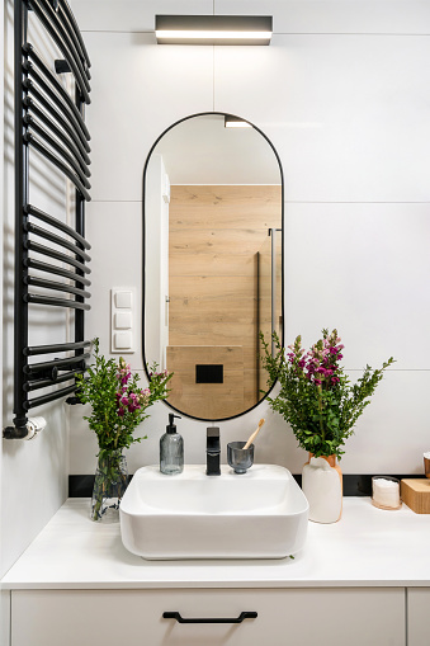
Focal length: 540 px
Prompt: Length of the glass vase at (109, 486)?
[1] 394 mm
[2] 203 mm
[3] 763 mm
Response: 2

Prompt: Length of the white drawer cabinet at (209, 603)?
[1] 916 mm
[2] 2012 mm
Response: 1

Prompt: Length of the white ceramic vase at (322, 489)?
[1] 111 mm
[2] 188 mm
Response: 2

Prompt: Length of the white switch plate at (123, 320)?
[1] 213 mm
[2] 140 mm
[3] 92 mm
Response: 1

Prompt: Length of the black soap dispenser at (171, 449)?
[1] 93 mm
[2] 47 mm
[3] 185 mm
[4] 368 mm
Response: 3

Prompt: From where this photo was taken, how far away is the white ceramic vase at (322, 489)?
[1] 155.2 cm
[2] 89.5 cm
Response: 1

